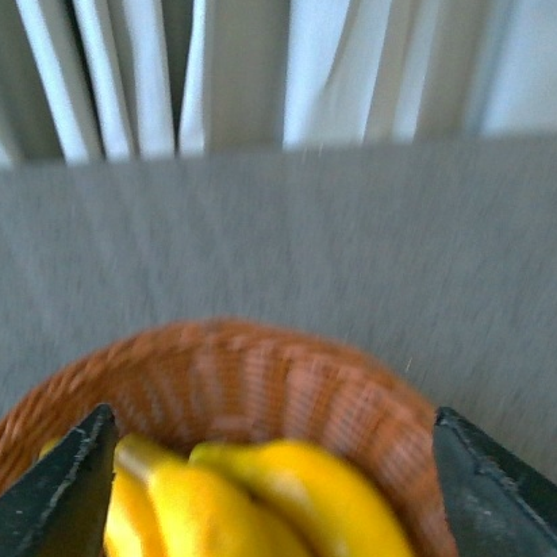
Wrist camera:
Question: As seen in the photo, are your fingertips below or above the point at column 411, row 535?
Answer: In the photo, the fingertips are above the point at column 411, row 535.

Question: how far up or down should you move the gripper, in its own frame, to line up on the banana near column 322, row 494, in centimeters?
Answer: Move 11.7 cm down.

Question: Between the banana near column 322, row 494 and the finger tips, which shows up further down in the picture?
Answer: The banana near column 322, row 494 is further down in the picture.

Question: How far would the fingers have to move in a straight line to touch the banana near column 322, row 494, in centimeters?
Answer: Around 14.7 cm, I'd say.

